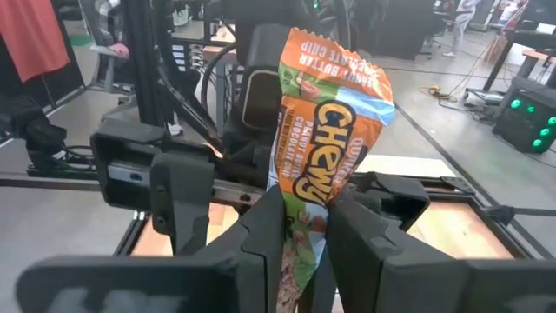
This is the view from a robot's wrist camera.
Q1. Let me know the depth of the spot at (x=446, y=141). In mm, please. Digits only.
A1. 2959

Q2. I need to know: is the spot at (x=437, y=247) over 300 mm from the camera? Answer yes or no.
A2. yes

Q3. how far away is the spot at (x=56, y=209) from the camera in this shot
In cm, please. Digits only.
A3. 151.5

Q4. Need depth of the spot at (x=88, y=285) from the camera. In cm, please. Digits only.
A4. 3.6

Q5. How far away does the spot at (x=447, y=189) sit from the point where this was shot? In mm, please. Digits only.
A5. 695

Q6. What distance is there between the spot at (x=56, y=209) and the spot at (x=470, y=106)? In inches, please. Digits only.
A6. 177.7

